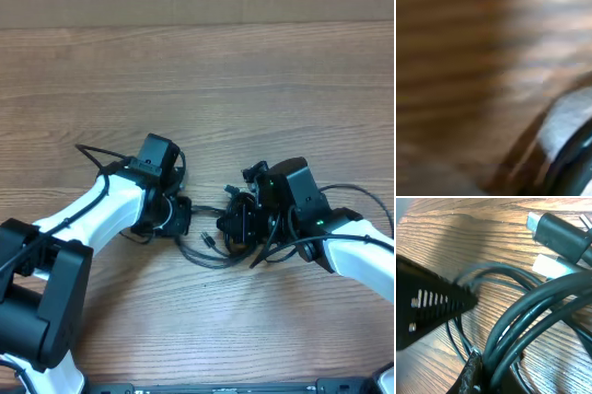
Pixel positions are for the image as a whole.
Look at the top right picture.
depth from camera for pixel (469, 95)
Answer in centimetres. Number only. 8.2
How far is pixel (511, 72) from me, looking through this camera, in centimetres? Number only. 8.1
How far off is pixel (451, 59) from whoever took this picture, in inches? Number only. 3.1
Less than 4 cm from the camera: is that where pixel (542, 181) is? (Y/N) N
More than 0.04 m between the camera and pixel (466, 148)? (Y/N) Y
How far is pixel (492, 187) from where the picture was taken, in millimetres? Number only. 93
